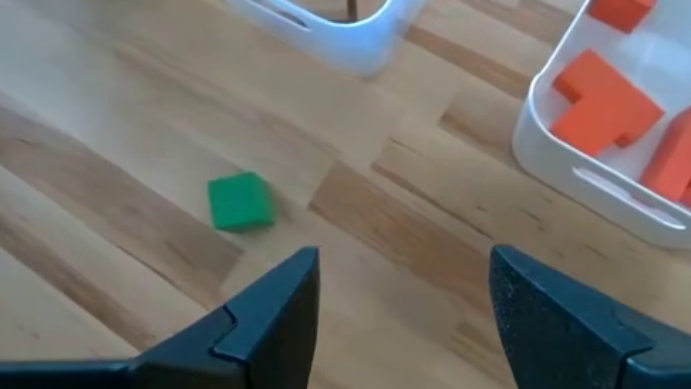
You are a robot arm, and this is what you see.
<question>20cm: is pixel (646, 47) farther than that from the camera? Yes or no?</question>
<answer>yes</answer>
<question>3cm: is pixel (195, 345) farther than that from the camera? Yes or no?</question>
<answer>yes</answer>
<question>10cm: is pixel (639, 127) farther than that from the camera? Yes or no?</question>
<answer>yes</answer>
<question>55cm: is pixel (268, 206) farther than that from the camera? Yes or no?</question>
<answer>no</answer>
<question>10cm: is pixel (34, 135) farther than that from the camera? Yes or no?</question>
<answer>yes</answer>
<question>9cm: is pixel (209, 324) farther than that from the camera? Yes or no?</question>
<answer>no</answer>
